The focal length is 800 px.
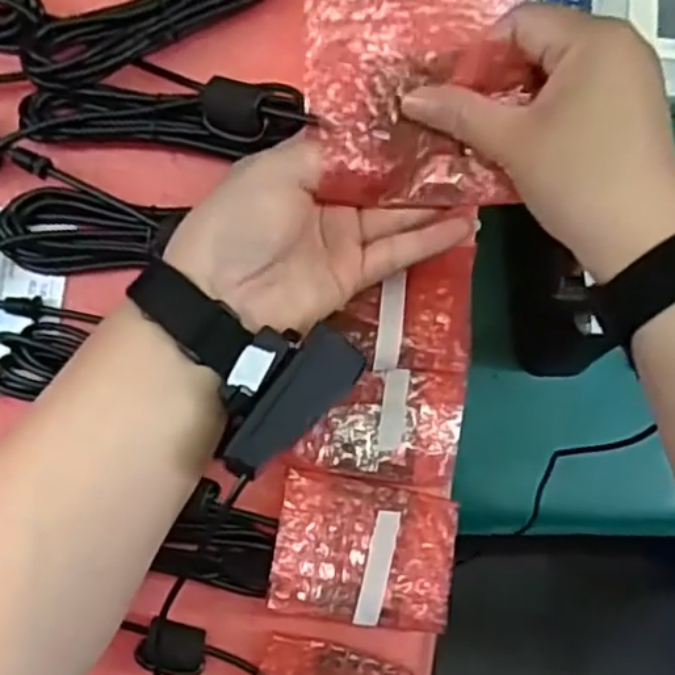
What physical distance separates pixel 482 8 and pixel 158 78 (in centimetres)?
17.1

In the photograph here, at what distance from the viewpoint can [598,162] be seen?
31.5cm

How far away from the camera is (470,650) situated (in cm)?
122.8

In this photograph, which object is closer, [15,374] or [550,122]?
[550,122]

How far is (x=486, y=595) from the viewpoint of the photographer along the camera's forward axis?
123.2 cm

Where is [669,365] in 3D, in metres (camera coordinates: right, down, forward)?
(0.130, 0.011, 0.315)

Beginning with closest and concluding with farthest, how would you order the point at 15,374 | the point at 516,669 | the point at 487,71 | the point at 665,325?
the point at 665,325, the point at 487,71, the point at 15,374, the point at 516,669

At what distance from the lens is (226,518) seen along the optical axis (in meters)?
0.398

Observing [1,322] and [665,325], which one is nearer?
[665,325]

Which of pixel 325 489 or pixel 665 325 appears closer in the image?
pixel 665 325

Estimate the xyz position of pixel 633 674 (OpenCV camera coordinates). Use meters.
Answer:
(0.452, 0.514, 1.184)

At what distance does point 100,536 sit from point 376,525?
151 millimetres

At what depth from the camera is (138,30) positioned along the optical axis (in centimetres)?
41.7

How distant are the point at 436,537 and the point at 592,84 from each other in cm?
22.3

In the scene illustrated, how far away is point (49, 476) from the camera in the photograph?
29.9 centimetres

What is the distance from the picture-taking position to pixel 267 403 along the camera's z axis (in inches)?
12.55

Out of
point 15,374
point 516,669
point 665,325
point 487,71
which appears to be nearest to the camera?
point 665,325

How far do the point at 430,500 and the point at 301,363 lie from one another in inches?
5.10

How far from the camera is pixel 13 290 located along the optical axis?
417mm

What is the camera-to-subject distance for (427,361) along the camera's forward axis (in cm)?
40.8

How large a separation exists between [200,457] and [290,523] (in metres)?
0.075

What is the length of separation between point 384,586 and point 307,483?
0.064m

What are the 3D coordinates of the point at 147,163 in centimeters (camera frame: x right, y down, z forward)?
(-10.0, -9.1, 42.8)
